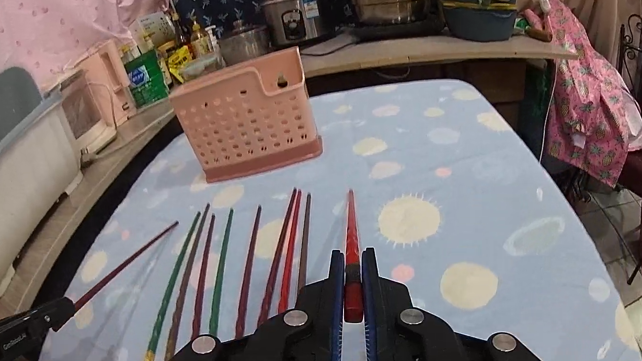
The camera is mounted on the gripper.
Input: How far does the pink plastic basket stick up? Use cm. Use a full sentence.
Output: The pink plastic basket rises 14.2 cm from the table.
